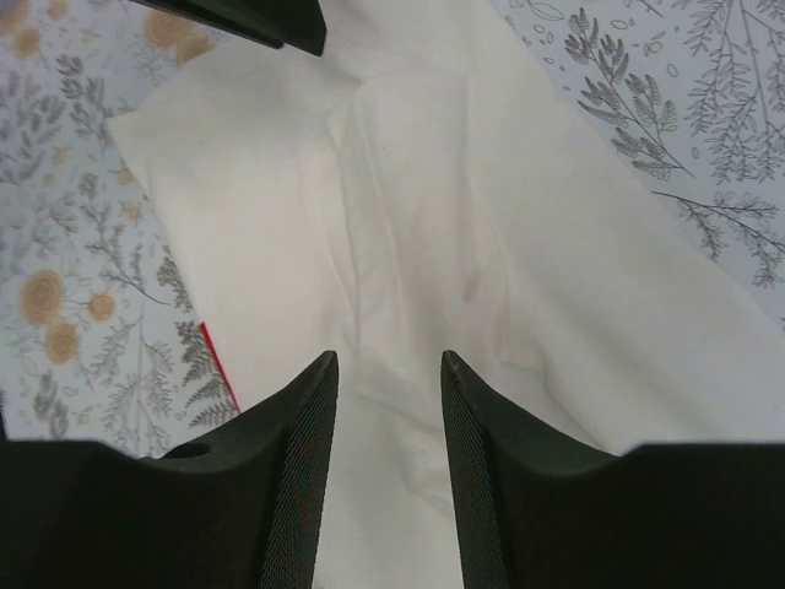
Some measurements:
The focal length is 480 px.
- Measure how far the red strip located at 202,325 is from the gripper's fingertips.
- That's about 0.168 metres.
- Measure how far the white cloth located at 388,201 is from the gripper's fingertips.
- That's about 0.149 metres.
